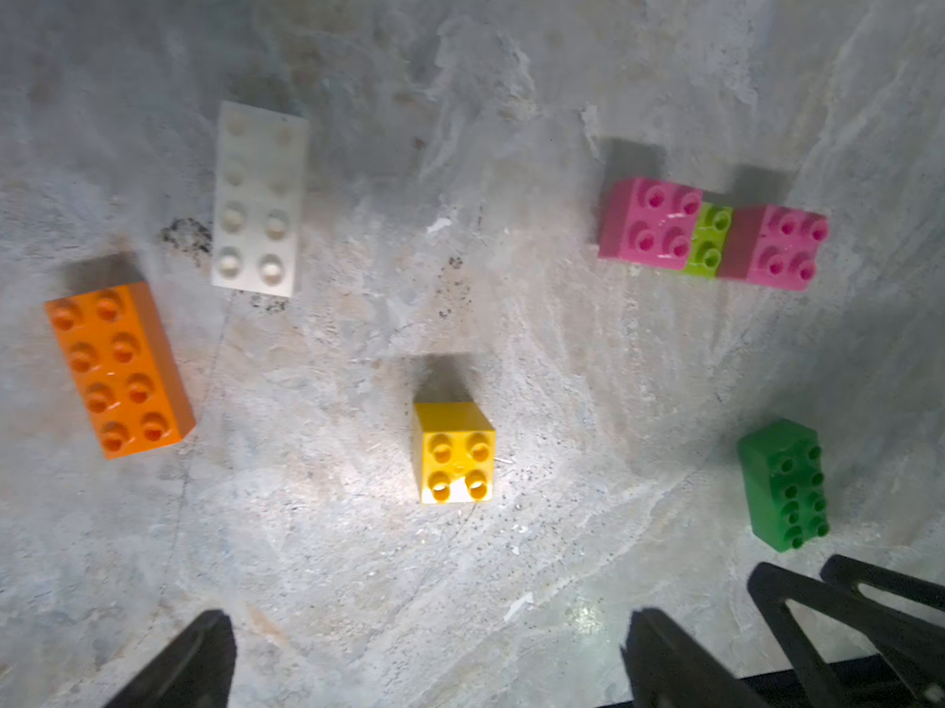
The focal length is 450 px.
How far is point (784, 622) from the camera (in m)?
0.20
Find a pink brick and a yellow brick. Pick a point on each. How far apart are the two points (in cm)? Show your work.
Pink brick: pixel (651, 210), depth ≈ 18.8 cm
Yellow brick: pixel (452, 426), depth ≈ 19.7 cm
Offset across the image ≈ 11.9 cm
Depth offset = 19.7 − 18.8 = 0.9 cm
Straight-line distance = √(offset across the image² + depth offset²) = √(11.9² + 0.9²) = 11.9 cm
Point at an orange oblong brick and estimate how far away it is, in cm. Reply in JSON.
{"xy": [107, 326], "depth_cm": 17.9}
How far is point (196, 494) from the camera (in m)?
0.22
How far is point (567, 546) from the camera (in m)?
0.26
